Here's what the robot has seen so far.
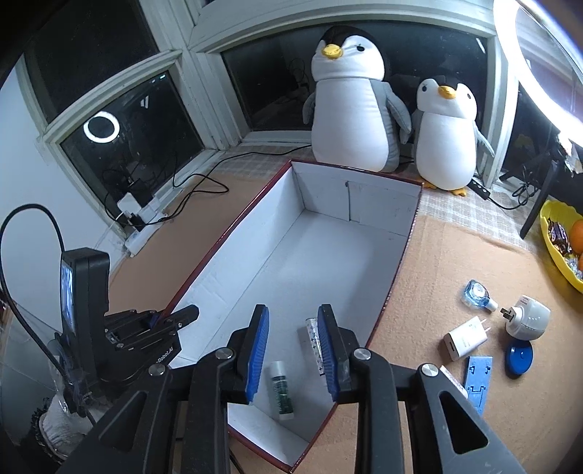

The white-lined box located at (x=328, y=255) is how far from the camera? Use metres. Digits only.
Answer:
0.321
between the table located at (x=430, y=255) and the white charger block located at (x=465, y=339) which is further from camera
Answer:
table
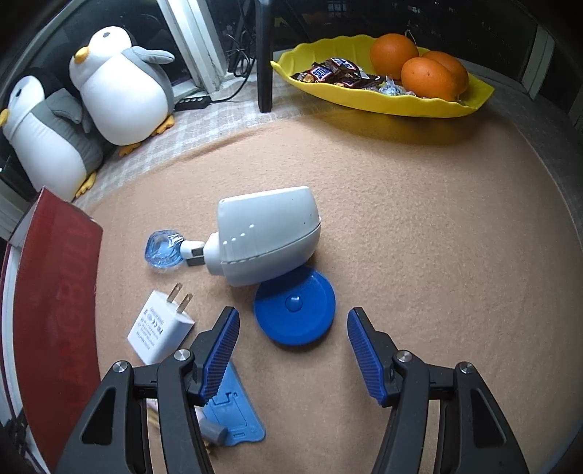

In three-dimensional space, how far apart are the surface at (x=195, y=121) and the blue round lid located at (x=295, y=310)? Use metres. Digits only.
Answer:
0.277
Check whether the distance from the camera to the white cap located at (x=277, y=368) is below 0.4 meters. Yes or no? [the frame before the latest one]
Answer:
yes
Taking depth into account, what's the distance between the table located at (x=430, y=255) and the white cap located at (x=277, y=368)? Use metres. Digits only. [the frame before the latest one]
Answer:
0.256
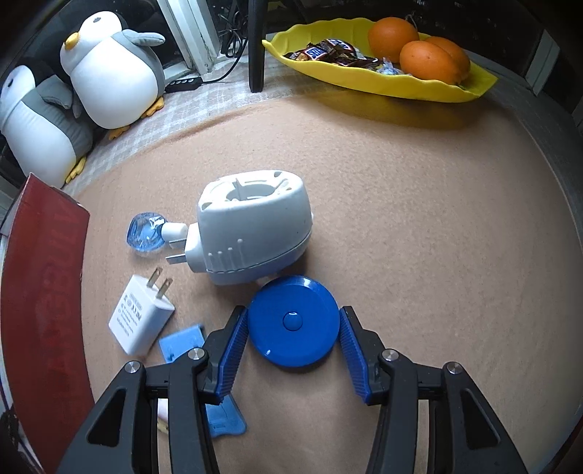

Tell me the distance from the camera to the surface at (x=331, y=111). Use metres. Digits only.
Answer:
0.180
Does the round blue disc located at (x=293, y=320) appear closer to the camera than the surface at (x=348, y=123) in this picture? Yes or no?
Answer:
yes
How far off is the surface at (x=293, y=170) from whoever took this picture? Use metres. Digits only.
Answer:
0.162
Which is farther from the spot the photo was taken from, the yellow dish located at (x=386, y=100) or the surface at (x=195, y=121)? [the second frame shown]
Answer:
surface at (x=195, y=121)
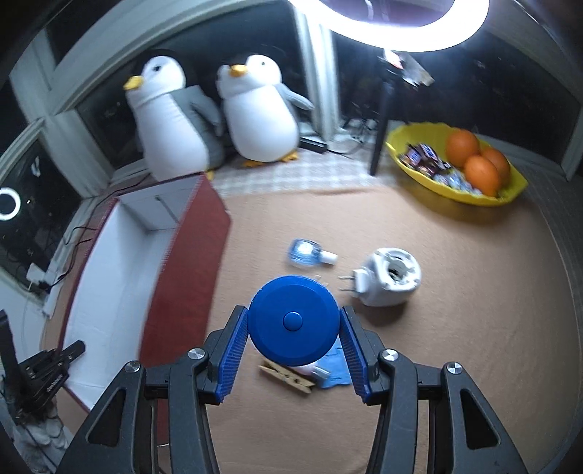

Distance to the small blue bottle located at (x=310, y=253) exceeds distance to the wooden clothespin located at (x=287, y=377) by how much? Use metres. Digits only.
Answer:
0.069
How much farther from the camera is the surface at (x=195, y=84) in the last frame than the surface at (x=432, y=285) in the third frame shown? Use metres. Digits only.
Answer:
0.181
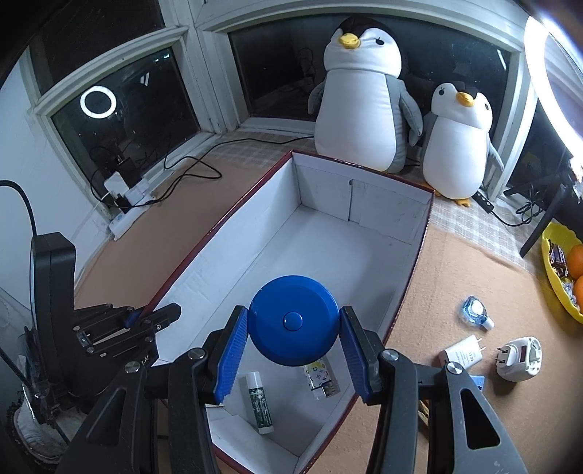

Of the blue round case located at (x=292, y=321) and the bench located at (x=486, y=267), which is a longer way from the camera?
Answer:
bench
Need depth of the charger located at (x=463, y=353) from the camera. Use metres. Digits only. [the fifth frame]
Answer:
0.177
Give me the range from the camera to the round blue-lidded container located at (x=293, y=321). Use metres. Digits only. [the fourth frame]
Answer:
0.109
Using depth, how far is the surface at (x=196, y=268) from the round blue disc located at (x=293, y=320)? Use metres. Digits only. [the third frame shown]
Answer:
0.059
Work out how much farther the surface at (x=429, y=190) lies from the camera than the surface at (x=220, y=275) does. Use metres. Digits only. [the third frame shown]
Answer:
0.043
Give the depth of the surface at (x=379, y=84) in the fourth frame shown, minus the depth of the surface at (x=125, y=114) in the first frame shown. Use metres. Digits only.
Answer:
-0.111
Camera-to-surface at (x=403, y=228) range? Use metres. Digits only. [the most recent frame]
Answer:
0.274
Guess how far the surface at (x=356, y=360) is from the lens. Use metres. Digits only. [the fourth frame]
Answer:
0.081
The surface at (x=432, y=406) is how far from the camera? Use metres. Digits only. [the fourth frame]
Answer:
0.059
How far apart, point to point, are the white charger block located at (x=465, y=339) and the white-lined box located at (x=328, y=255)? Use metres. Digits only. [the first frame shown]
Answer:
0.218
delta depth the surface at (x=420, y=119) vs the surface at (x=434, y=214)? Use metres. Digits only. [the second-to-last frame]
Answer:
0.100
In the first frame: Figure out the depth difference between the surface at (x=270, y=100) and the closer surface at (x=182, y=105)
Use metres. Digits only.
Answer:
0.087
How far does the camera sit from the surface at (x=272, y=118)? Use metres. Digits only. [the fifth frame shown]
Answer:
0.549
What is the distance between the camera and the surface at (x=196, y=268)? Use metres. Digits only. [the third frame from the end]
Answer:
0.114
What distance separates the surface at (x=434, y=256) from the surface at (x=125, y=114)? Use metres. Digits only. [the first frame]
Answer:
0.738
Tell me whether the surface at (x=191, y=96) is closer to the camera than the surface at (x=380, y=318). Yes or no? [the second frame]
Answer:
no
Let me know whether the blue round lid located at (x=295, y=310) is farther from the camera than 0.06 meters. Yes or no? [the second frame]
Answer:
yes
